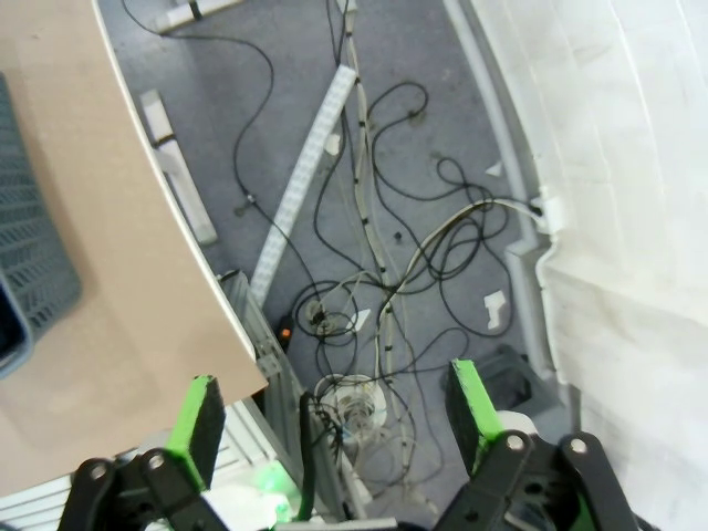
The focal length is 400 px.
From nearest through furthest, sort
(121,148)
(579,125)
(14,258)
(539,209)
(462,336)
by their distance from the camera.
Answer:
(14,258), (121,148), (579,125), (539,209), (462,336)

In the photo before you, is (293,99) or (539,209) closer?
(293,99)

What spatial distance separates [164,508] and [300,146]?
1.20 m

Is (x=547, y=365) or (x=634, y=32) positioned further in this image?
(x=547, y=365)

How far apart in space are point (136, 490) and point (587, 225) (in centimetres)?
135.9

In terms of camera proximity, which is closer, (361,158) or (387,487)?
(361,158)

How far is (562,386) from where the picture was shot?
151.2 cm

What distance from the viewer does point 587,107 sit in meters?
0.92

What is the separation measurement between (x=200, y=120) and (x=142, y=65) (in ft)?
0.95

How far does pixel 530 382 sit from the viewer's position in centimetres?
138.5

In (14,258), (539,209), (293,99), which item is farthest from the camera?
(539,209)

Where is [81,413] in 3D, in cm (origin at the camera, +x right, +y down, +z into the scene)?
(-30.9, 15.4, 36.5)

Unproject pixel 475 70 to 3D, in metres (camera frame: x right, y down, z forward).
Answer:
(0.421, -0.718, 1.227)

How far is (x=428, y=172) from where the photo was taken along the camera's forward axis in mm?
1288

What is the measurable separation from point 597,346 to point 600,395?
0.752ft

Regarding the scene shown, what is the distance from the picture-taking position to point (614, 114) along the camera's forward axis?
0.84m

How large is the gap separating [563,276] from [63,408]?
136.6cm

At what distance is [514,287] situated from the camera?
1.45 metres

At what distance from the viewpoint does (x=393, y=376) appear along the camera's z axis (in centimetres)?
142.4

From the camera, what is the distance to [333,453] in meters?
1.31

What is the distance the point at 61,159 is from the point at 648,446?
5.356ft

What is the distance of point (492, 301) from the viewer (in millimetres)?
1442

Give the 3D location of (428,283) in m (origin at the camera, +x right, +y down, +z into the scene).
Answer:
(0.258, 0.022, 1.372)
